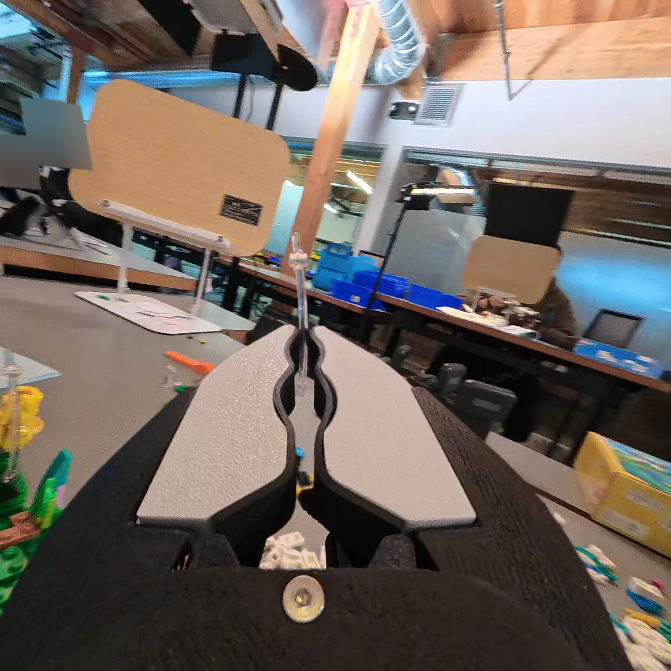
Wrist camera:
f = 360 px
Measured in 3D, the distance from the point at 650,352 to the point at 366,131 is 3.53 m.
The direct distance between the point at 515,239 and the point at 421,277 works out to 2.49 m.
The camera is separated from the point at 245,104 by 4.75 m.
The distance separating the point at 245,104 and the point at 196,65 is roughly 0.88 m.
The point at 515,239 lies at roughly 1.57 m from the camera.
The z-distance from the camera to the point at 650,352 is 3.20 m.
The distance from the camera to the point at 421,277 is 4.03 m.
